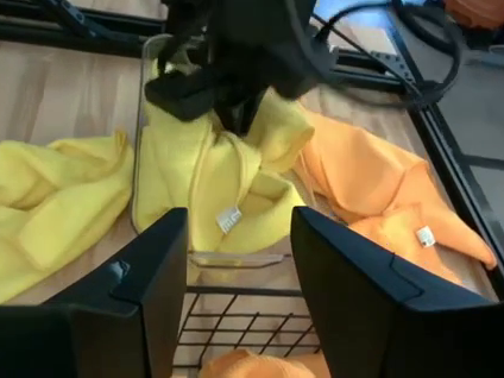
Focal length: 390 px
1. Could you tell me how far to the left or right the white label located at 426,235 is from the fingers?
239 mm to the right
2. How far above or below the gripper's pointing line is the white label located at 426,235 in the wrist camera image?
185 mm down
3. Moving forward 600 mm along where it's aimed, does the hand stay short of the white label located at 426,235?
no
